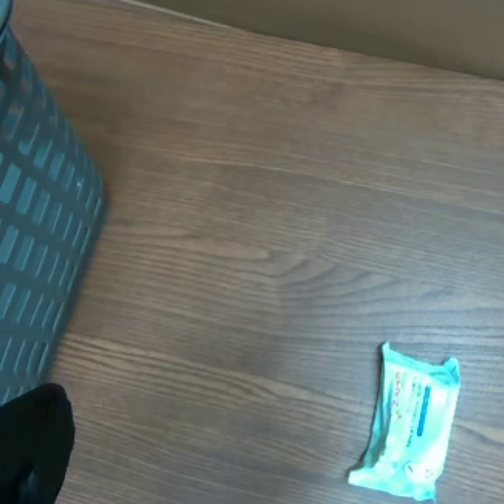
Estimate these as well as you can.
Question: What translation, sideways and vertical only, points the jaws at the packet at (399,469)?
Answer: right: 0.061 m and down: 0.296 m

Question: Forward gap along the gripper's axis between gripper tips and the packet?
Answer: 0.228 m

